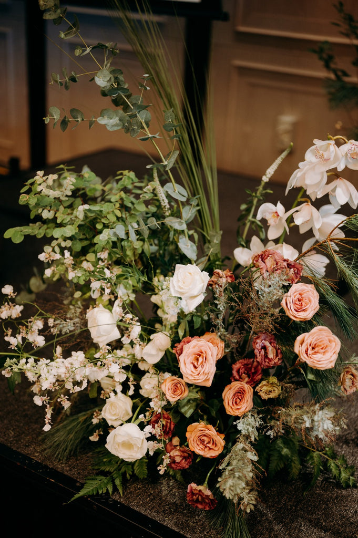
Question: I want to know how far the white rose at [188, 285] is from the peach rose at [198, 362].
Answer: 4.0 inches.

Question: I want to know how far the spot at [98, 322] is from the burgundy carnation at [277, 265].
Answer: 10.1 inches.

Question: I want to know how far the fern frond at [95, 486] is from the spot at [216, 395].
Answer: 8.3 inches.

